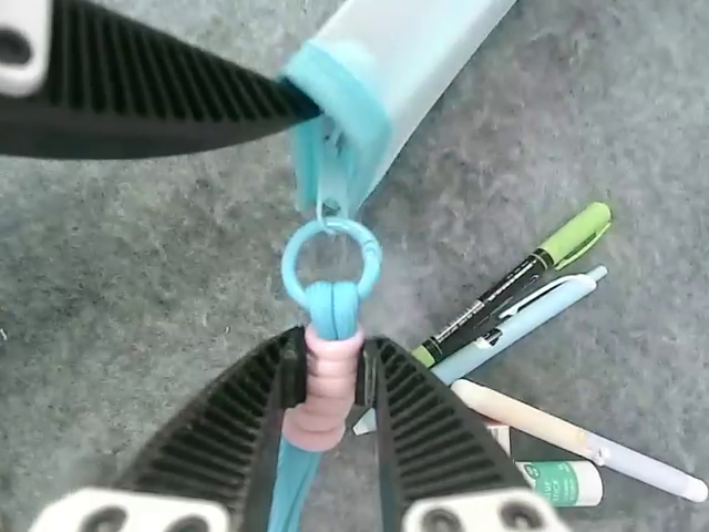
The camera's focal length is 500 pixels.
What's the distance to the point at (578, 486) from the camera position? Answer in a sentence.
The point at (578, 486) lies at roughly 228 mm from the camera.

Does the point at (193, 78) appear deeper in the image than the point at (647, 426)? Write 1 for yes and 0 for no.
0

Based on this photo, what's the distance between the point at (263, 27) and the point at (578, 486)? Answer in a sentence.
The Euclidean distance from the point at (263, 27) to the point at (578, 486) measures 256 mm.

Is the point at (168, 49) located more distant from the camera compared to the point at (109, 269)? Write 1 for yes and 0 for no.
0

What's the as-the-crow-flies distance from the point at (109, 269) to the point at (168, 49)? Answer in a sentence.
The real-world distance between the point at (109, 269) and the point at (168, 49) is approximately 150 mm.

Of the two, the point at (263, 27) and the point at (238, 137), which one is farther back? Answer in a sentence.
Ranking the point at (263, 27) and the point at (238, 137) by depth, the farther comes out as the point at (263, 27).

